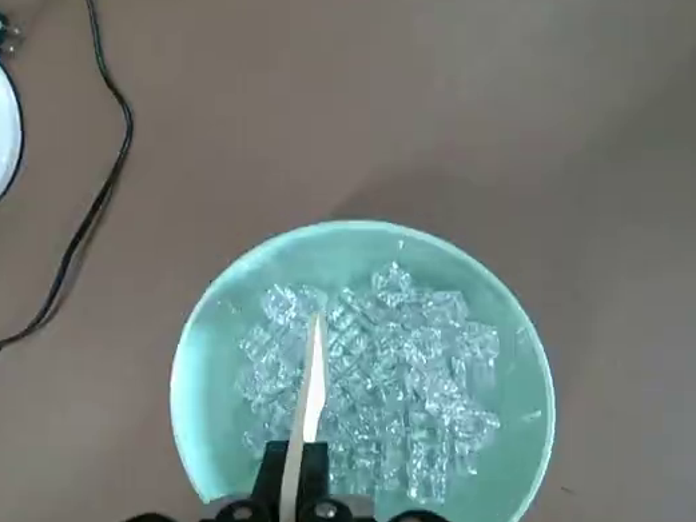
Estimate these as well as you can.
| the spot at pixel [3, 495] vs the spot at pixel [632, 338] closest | spot at pixel [632, 338] |
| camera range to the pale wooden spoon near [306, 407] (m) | 0.149 |
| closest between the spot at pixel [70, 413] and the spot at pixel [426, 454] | spot at pixel [426, 454] |
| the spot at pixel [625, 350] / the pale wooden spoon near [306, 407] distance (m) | 0.277 |
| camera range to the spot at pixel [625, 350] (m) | 0.345 |
